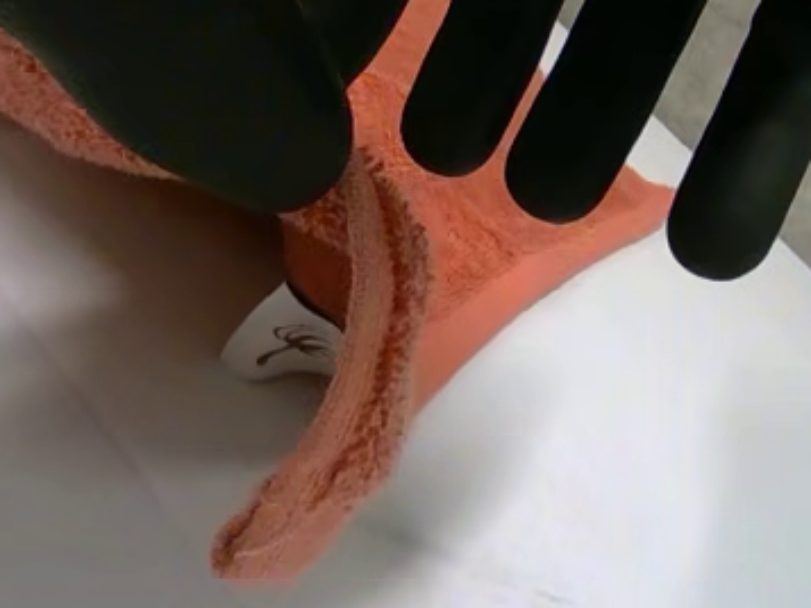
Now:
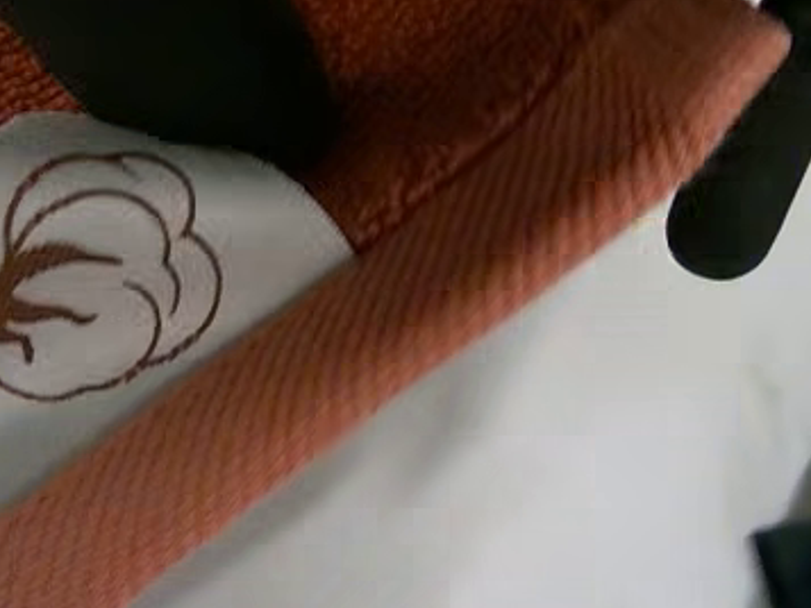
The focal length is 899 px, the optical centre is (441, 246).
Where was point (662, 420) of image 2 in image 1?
out of view
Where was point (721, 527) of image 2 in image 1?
out of view
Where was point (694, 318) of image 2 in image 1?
out of view
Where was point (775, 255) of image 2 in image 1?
out of view
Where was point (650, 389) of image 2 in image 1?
out of view
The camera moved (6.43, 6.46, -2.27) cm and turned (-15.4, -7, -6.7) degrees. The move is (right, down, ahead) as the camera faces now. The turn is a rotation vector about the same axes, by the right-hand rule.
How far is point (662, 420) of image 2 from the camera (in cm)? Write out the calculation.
Match in image 1: out of view, so can't triangulate
Depth ≈ 25.9 cm
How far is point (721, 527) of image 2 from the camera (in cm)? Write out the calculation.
Match in image 1: out of view, so can't triangulate
Depth ≈ 25.3 cm
